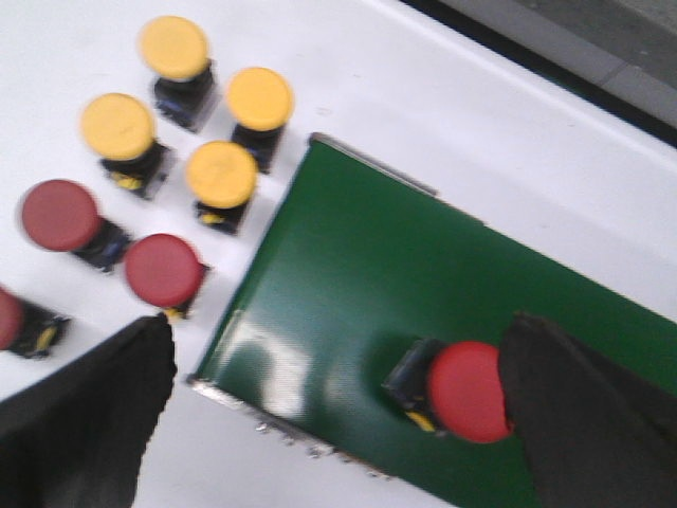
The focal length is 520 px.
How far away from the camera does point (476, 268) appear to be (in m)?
0.301

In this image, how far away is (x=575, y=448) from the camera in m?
0.083

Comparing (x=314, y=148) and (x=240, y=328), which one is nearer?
(x=240, y=328)

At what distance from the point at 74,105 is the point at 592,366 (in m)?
0.363

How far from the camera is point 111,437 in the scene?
84 millimetres

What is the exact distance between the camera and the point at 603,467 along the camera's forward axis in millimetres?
76

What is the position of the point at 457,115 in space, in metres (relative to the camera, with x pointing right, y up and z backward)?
(0.090, 0.088, -0.398)

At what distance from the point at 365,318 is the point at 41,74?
0.273 metres

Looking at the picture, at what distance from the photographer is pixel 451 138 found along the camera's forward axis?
392 mm

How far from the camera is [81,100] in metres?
0.354

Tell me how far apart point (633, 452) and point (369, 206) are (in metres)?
0.234

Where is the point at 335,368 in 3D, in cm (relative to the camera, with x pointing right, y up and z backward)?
(-0.2, -7.3, -27.4)

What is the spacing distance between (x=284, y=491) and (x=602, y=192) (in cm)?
31.4

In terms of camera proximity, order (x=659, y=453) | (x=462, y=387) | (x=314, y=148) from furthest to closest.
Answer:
(x=314, y=148) → (x=462, y=387) → (x=659, y=453)

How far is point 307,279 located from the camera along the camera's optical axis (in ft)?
0.928

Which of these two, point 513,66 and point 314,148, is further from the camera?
point 513,66

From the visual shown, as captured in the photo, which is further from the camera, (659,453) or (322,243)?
(322,243)

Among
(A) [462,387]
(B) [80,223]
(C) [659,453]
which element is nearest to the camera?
(C) [659,453]

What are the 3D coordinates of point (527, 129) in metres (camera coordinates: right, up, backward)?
(0.146, 0.078, -0.405)

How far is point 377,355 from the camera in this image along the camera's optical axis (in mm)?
280

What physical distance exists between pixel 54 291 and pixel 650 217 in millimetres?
427

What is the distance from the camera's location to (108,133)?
277mm

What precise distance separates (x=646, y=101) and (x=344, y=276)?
0.968 ft
